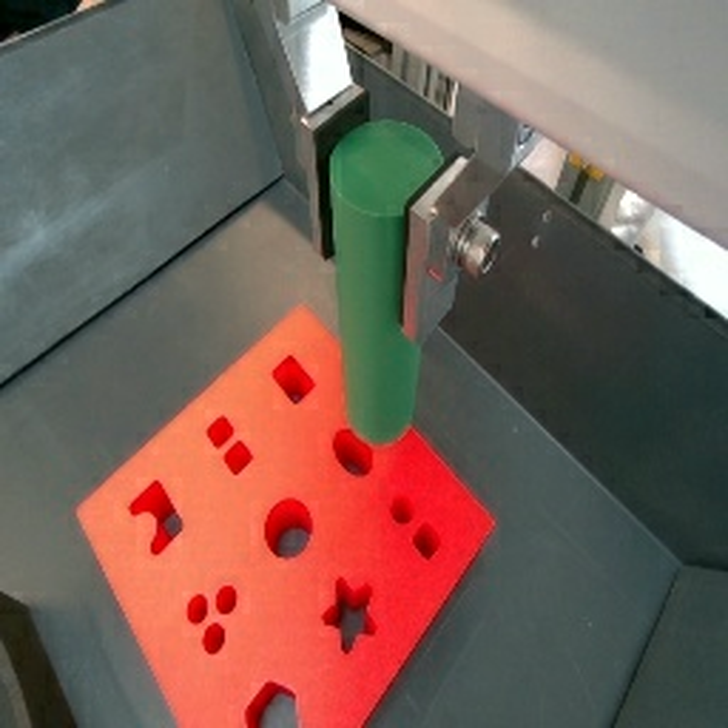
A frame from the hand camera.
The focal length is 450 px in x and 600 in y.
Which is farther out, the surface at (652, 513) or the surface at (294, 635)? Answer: the surface at (652, 513)
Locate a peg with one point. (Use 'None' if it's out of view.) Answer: (376, 314)
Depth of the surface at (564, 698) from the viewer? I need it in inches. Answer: 13.1 inches
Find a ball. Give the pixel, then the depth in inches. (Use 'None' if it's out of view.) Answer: None
